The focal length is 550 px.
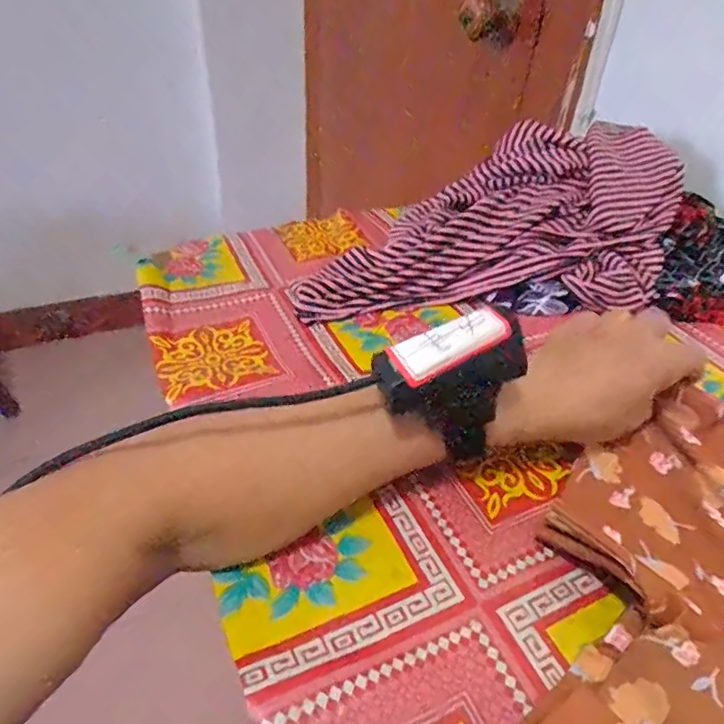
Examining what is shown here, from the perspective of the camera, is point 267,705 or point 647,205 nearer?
point 267,705

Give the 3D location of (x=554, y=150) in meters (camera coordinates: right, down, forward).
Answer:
(0.176, -0.193, 0.502)

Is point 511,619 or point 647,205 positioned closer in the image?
point 511,619

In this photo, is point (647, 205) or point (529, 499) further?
point (647, 205)

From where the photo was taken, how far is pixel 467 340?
257 mm

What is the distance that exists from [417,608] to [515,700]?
0.056 m

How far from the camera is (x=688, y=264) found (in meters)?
0.478

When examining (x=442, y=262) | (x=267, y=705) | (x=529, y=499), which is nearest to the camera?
(x=267, y=705)

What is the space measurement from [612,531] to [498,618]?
0.081 meters

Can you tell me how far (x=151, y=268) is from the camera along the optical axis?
464 millimetres

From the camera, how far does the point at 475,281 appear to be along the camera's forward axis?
18.46 inches

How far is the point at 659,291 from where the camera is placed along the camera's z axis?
1.517 feet

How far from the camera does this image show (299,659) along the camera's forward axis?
9.63 inches

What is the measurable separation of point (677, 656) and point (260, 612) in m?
0.185

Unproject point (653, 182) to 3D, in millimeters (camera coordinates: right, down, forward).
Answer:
(263, -162, 495)

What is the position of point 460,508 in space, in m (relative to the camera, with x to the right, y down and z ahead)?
(0.056, 0.083, 0.314)

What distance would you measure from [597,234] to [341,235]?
0.791 ft

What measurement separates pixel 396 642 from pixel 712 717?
0.130m

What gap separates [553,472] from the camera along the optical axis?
335mm

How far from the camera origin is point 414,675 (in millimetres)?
243

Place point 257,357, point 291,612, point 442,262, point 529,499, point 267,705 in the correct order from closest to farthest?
point 267,705
point 291,612
point 529,499
point 257,357
point 442,262

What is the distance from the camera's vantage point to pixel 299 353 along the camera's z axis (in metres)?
0.428

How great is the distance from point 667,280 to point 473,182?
0.624 feet
